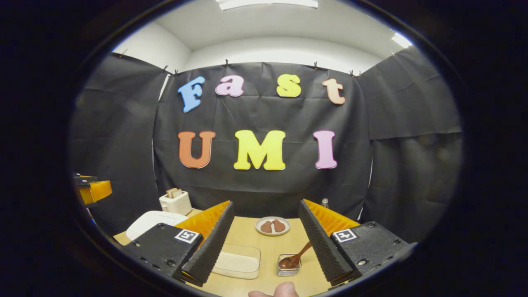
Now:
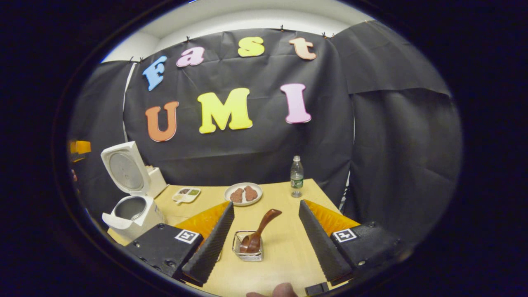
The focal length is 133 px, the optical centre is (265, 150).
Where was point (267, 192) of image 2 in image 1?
[294, 225]
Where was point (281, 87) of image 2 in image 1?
[314, 133]
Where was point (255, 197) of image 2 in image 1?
[283, 229]
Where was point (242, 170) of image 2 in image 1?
[271, 206]
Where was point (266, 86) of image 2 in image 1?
[300, 130]
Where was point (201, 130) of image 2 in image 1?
[236, 166]
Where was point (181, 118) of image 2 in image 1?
[216, 149]
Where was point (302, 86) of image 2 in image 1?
[332, 134]
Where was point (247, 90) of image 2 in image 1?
[283, 134]
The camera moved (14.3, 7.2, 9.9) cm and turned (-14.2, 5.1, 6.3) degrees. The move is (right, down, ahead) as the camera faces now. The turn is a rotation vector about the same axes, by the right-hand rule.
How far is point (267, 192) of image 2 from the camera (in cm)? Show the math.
In image 1: (294, 225)
Lens distortion: too large to triangulate
Depth ≈ 68.3 cm
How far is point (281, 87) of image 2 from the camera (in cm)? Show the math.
In image 1: (314, 133)
Lens distortion: too large to triangulate
Depth ≈ 79.6 cm
